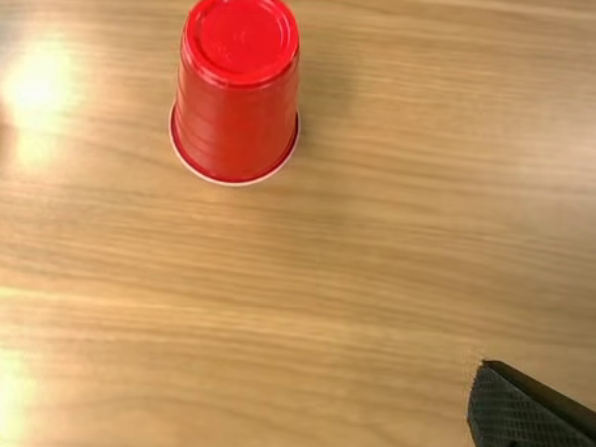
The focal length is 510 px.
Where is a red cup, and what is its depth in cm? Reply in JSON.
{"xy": [234, 123], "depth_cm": 29.8}
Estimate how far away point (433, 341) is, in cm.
34.2
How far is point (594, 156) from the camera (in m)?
0.382
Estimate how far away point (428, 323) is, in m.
0.346
